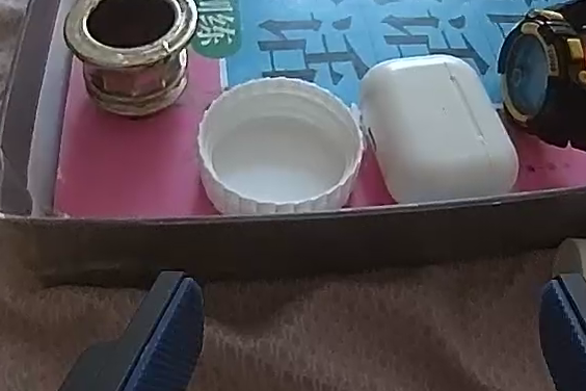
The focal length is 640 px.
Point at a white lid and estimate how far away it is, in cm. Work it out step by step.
Pixel: (281, 147)
Edges: (198, 148), (362, 142)
Apparent span = √((362 - 198)² + (148 - 142)²) = 164 px
Physical span ≈ 5.0 cm
Depth = focal length × physical span / apparent span = 640 × 5.0 / 164 = 19.5 cm
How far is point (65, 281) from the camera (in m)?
0.164
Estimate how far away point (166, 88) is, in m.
0.200
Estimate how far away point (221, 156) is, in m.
0.188
